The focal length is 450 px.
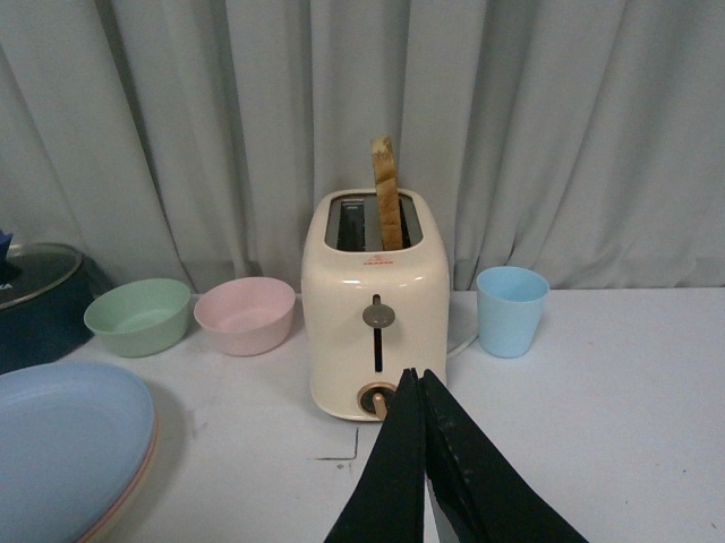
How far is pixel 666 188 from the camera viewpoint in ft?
1.696

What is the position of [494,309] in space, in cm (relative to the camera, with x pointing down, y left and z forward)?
(3.4, -13.6, 46.7)

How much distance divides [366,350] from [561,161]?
312 millimetres

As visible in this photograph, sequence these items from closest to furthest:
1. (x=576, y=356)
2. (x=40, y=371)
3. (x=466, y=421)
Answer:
(x=466, y=421), (x=40, y=371), (x=576, y=356)

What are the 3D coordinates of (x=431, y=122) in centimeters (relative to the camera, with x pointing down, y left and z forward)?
(-16.1, -7.1, 46.9)

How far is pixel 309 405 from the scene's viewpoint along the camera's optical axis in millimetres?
446

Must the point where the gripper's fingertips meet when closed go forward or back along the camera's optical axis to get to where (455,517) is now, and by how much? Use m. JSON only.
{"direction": "back", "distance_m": 0.036}

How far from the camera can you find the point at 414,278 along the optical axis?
0.354 meters

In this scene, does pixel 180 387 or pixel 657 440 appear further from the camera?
pixel 180 387

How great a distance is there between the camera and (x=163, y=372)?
1.633 ft

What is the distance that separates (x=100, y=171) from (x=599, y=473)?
59.2cm

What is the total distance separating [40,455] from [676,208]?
0.714 metres

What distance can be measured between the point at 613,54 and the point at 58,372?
635mm

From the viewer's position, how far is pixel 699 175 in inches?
19.99

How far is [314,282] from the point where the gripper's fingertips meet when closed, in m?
0.267

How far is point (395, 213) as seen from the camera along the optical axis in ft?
1.336

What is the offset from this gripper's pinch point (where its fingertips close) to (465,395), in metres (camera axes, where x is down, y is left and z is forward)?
(0.097, -0.095, 0.354)

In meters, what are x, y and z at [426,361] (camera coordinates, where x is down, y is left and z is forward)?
(0.072, -0.054, 0.385)

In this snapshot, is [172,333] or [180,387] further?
[172,333]

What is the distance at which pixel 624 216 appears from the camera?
21.40 inches

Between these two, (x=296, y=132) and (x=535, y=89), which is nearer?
(x=535, y=89)

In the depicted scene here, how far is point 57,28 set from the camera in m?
0.433

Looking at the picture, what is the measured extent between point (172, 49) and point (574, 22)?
15.26 inches

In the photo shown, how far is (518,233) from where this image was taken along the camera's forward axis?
0.558 metres

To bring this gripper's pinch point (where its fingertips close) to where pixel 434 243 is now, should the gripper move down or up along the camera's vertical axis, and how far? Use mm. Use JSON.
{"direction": "up", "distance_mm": 51}

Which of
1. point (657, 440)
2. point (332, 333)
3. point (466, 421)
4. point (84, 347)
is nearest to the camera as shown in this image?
point (466, 421)

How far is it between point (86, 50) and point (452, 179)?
1.301ft
